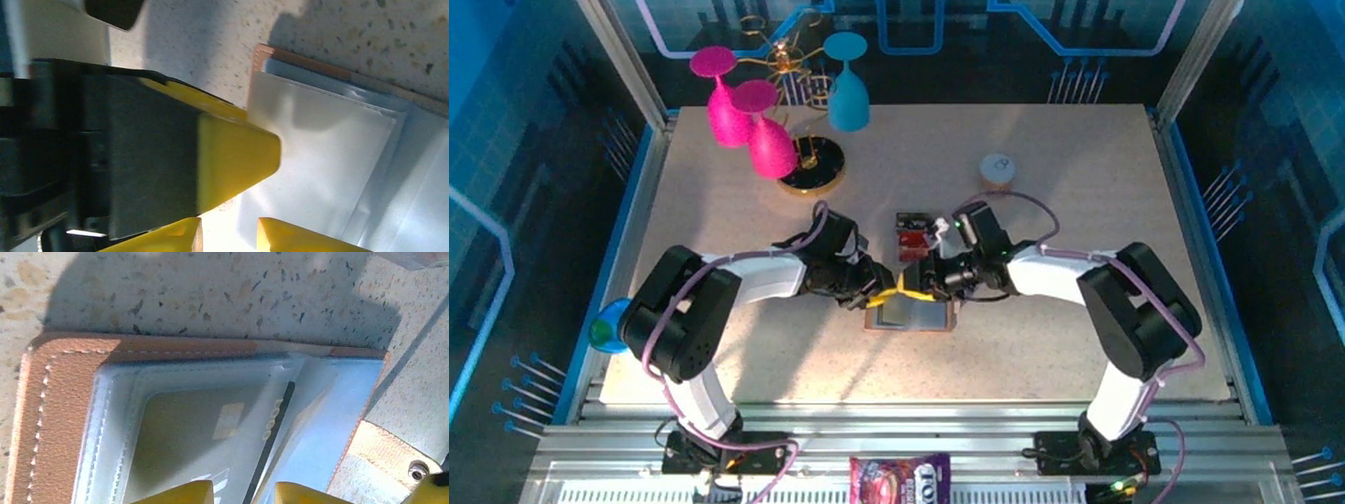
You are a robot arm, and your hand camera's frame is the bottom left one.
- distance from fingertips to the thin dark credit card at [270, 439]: 3 centimeters
